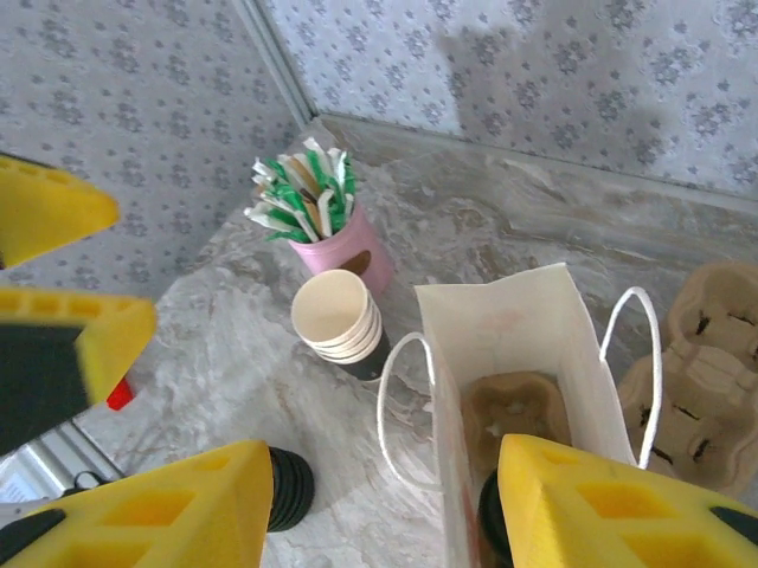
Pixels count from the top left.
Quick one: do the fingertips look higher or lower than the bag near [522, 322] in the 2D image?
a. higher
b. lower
b. lower
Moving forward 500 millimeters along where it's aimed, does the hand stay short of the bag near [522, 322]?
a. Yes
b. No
b. No
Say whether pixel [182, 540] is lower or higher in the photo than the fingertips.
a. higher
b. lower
b. lower
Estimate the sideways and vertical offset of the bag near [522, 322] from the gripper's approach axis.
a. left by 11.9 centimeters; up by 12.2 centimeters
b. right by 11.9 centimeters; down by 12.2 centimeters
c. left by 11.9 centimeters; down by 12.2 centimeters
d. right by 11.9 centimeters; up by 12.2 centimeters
b. right by 11.9 centimeters; down by 12.2 centimeters
